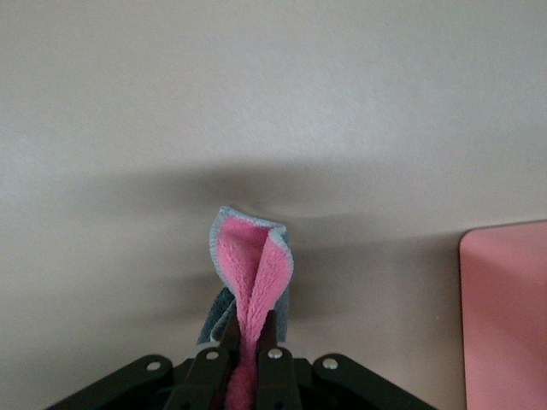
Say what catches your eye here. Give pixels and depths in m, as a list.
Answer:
- cloth (248, 282): 0.151 m

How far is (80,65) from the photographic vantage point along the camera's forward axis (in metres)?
0.215

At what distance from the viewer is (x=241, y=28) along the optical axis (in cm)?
21.1

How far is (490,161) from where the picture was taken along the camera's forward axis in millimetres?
221

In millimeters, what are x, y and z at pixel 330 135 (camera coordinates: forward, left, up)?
(220, -36, 47)

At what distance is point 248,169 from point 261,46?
0.080 m

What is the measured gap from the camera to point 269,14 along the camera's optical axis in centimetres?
21.0

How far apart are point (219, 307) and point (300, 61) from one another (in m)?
0.166

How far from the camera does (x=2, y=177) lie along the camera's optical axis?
0.226m

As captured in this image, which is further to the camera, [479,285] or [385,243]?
[385,243]

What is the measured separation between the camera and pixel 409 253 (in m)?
0.230

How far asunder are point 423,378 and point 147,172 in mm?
249

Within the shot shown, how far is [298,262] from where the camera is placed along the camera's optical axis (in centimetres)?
23.3

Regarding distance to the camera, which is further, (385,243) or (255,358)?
(385,243)

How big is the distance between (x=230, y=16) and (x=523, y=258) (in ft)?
0.709

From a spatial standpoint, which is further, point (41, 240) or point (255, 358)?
point (41, 240)

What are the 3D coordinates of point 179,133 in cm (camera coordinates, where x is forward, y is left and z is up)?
(22.1, 6.5, 4.9)

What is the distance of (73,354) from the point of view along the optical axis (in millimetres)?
243
